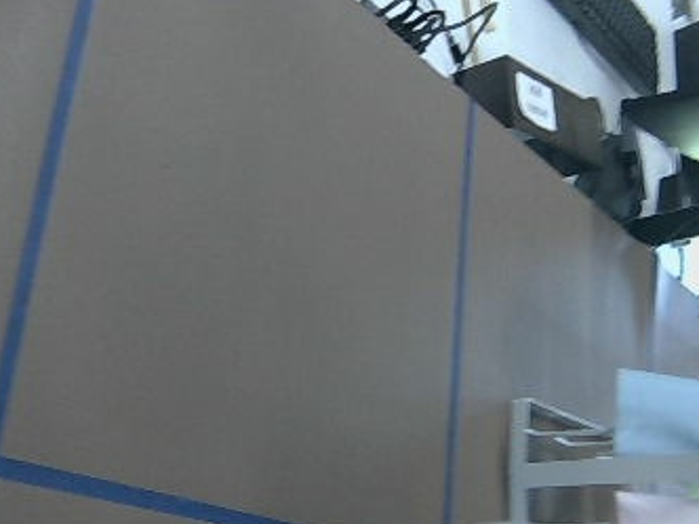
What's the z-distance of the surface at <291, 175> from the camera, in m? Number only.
0.658
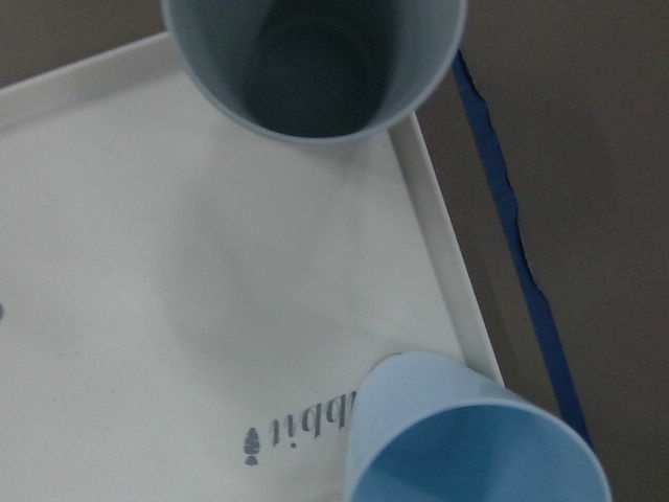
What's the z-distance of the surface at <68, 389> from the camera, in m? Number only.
0.208
